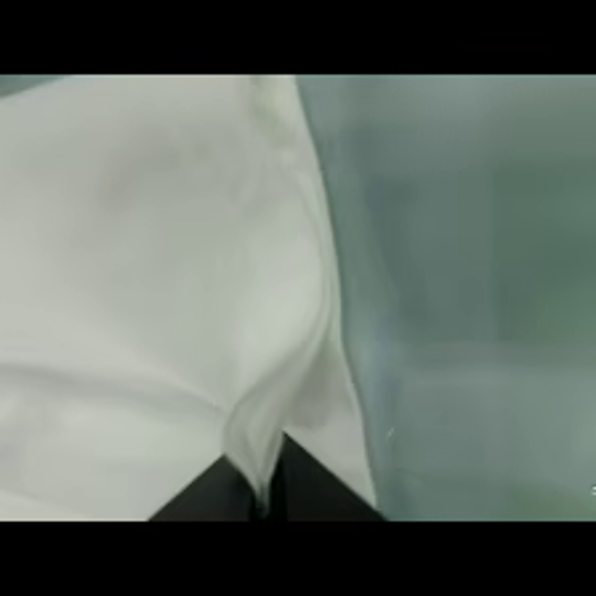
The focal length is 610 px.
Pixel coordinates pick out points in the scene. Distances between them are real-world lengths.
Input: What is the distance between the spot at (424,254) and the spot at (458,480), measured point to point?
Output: ~7.3 centimetres.
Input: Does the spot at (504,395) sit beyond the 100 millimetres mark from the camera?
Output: Yep.
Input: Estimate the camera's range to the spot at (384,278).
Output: ~16.3 centimetres.
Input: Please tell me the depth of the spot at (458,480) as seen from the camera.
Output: ~18.3 centimetres.
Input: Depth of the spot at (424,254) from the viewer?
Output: ~15.4 centimetres.
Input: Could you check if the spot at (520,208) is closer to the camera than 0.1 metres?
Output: Nope.
